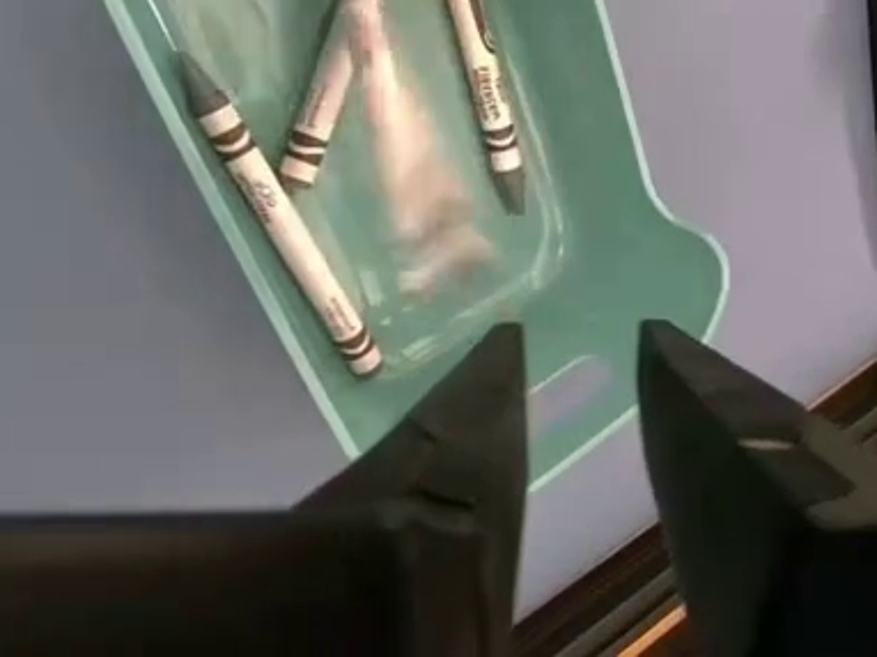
For someone being photographed and looking back at this camera, is the grey-tipped white crayon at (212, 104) on their right or left?
[a] right [b] left

a

To close the sideways distance to the grey-tipped white crayon, should the arm shift right or left as seen by the wrist camera?
[a] right [b] left

b

